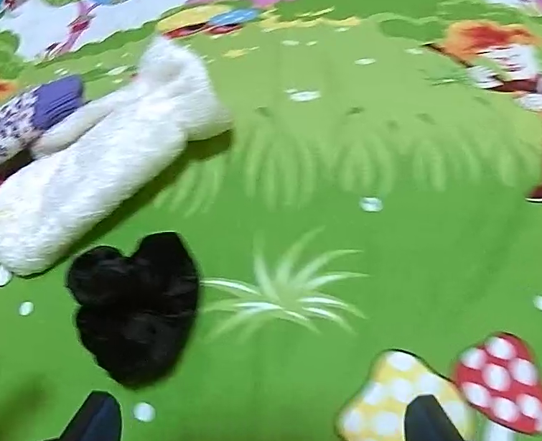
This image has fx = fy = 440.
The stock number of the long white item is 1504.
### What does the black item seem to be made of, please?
Soft, plush fabric

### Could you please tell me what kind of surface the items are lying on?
A green surface with cartoon prints

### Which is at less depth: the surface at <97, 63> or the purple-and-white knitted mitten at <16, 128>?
purple-and-white knitted mitten at <16, 128>

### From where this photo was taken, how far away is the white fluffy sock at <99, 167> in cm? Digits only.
26.8

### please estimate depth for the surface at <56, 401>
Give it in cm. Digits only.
21.2

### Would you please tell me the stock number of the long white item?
The stock number of the long white item is 1504.

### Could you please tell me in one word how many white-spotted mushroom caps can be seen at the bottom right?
Two

